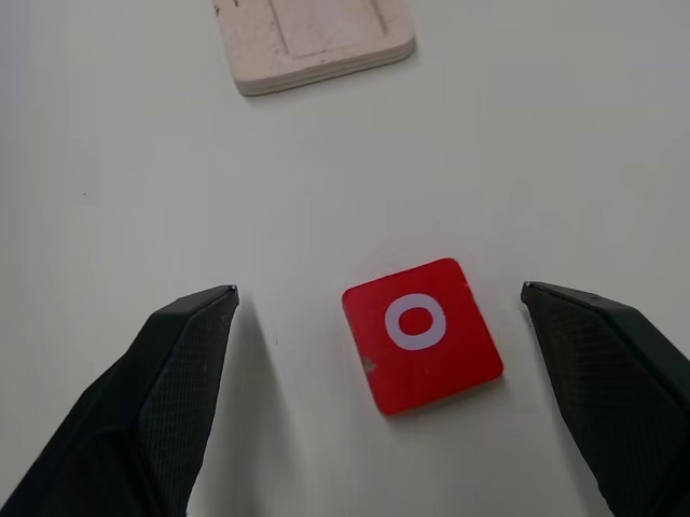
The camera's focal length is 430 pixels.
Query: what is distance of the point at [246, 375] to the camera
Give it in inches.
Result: approx. 4.4 in
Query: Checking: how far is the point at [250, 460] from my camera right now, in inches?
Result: approx. 4.2 in
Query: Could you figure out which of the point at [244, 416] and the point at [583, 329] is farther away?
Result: the point at [244, 416]
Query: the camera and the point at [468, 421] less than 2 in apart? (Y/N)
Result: N
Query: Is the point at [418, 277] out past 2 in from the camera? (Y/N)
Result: Y
